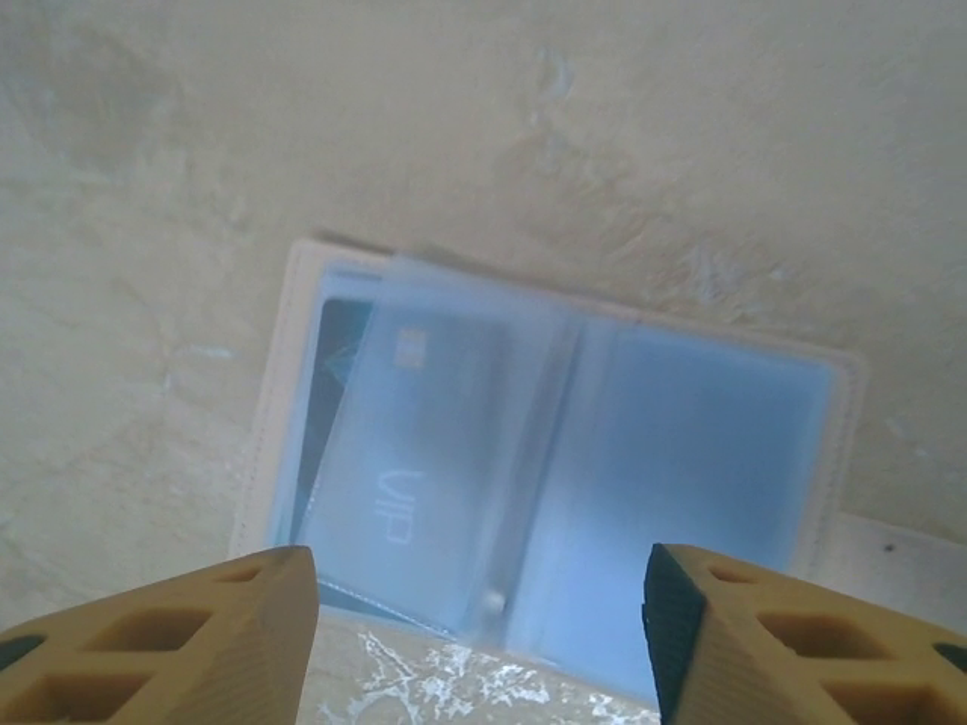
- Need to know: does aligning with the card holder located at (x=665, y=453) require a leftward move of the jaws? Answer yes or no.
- No
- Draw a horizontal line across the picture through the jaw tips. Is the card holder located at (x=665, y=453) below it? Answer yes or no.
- No
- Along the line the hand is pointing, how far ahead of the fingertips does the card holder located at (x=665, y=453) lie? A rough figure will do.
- ~6 centimeters
